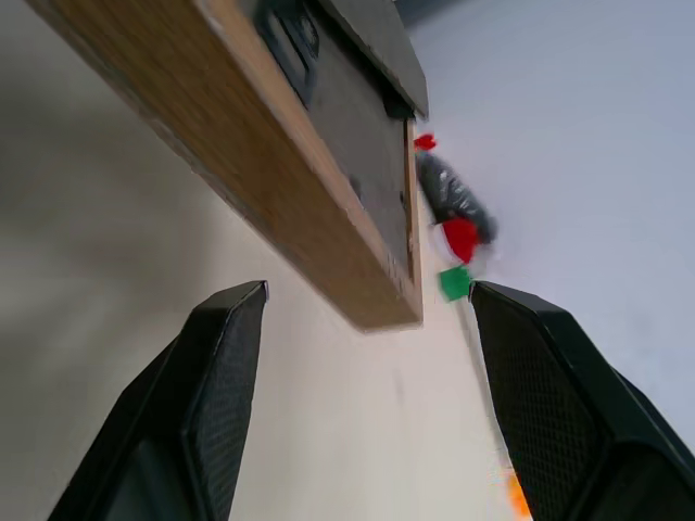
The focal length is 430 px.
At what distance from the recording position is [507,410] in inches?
3.21

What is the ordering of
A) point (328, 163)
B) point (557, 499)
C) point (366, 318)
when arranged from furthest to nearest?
point (366, 318) → point (328, 163) → point (557, 499)

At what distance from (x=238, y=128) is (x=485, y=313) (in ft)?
0.215

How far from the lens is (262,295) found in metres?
0.101

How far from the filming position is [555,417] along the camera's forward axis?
0.064 metres

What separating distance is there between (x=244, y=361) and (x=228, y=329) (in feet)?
0.041

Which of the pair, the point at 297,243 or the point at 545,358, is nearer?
the point at 545,358

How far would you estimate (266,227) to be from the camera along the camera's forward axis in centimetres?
9.5

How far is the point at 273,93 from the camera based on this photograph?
2.94 inches

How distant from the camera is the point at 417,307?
0.129 metres

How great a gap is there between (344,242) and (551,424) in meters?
0.055

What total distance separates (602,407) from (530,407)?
0.053 feet

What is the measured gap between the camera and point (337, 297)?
0.119 m

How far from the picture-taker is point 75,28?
2.51 inches

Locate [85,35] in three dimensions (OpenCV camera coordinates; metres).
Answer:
(-0.039, -0.034, 0.064)

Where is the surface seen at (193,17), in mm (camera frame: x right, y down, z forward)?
(-22, -35, 62)

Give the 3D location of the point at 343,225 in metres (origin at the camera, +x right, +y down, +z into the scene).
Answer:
(0.000, -0.008, 0.095)

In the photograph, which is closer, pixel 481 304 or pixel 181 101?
pixel 181 101

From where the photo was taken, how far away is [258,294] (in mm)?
97

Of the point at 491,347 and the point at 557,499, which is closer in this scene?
the point at 557,499

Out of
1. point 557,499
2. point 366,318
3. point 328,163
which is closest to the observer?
point 557,499
